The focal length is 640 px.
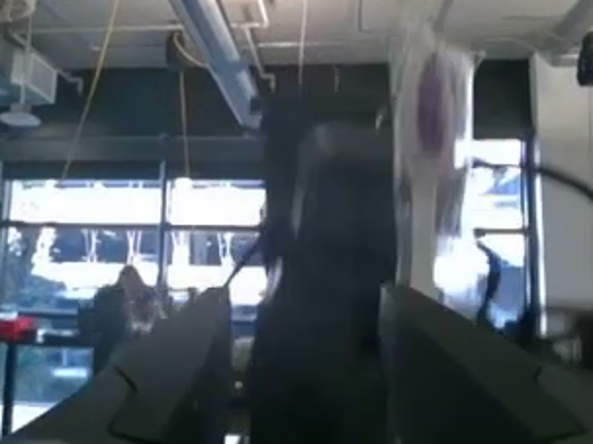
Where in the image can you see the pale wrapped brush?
[431,128]

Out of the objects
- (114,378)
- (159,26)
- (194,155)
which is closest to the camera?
(114,378)

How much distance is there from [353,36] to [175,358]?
470.3 cm

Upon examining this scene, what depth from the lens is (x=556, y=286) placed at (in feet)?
14.708

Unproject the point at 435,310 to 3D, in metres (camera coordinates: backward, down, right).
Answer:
(-0.094, 0.013, 0.020)

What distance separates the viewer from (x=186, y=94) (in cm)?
494.1

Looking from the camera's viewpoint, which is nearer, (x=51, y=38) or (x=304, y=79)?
(x=51, y=38)

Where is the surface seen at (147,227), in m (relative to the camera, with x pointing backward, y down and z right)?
(-4.792, 0.043, -1.141)

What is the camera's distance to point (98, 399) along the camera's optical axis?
6.6 centimetres

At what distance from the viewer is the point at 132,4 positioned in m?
4.098

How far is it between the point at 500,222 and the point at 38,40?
3.677 meters

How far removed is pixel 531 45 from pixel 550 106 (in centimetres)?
46.7

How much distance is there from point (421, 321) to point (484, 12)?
4545mm

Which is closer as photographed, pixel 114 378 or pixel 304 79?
pixel 114 378

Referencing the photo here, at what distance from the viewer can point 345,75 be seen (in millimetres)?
4957

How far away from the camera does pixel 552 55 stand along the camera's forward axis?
4.628 m

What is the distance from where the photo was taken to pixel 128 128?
16.171 ft

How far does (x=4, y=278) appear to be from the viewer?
479.6 cm
